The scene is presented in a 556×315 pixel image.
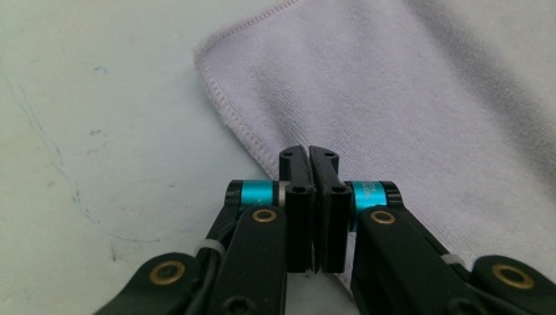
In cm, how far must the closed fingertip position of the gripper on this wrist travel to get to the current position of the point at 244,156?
2.5

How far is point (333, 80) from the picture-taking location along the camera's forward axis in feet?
0.43

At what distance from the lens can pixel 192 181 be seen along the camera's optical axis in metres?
0.11

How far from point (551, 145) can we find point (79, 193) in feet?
0.63

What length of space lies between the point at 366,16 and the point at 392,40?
1.9cm

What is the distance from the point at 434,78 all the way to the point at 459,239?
79mm

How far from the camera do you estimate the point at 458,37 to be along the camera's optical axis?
0.454 ft

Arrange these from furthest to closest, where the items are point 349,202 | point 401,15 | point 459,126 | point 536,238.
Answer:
1. point 401,15
2. point 459,126
3. point 536,238
4. point 349,202

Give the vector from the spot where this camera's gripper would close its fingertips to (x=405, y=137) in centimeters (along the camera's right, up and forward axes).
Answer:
(4.4, 1.5, 0.8)

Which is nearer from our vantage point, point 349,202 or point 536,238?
point 349,202

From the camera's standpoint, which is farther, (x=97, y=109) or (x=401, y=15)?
(x=401, y=15)

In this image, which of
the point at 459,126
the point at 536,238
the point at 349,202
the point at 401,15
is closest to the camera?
the point at 349,202

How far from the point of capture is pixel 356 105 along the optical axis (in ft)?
0.41

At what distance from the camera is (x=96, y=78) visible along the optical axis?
132mm

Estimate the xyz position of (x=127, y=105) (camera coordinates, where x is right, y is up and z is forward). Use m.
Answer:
(-0.067, 0.023, 0.127)

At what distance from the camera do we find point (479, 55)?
0.13 m

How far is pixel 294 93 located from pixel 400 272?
0.09 m

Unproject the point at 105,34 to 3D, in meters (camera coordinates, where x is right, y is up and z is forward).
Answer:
(-0.087, 0.062, 0.143)

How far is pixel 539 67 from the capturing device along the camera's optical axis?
0.435 ft

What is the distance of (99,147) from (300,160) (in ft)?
0.29

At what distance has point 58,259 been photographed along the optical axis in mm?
101

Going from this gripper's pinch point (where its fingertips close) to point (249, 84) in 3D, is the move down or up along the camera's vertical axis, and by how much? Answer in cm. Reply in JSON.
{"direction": "up", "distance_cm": 3.9}

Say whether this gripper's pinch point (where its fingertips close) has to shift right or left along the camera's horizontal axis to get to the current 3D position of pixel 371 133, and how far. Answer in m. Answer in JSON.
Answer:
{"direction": "right", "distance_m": 0.030}

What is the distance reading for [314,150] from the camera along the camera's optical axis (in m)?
0.10

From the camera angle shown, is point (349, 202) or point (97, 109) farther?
point (97, 109)

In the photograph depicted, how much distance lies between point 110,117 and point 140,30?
51 mm

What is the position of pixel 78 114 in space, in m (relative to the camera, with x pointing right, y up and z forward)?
(-0.088, 0.019, 0.125)
